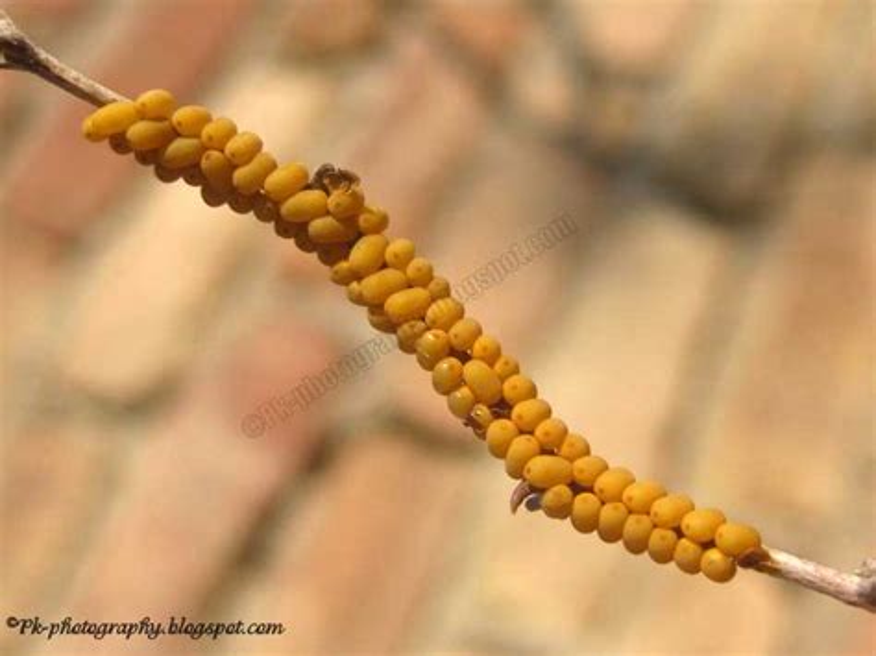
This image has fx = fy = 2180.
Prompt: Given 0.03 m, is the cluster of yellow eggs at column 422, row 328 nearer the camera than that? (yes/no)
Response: no

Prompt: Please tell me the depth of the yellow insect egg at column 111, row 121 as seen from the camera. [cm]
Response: About 7.4 cm.

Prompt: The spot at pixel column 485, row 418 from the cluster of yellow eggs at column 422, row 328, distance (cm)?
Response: I get 0.4 cm.

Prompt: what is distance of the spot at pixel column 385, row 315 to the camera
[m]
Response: 0.075 m, roughly.

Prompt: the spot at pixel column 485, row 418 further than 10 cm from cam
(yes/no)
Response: no

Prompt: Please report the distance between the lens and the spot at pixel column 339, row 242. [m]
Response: It's roughly 0.075 m from the lens.

